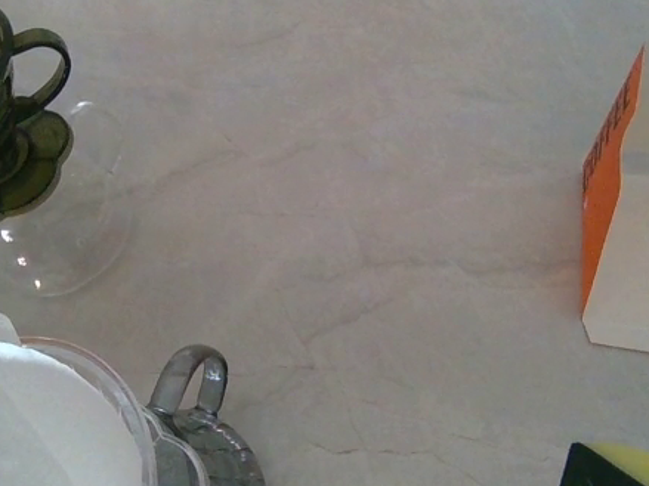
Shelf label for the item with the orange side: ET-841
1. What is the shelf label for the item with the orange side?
ET-841
2. Distance from camera to the white paper coffee filter at 24,417: does it exceed 30 cm?
no
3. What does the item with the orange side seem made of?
Thin cardboard or stiff paper
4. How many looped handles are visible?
Two
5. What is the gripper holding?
The gripper isn't visibly holding anything.
6. Looking at this photo, what's the depth of pixel 339,276? Round it.
39 cm
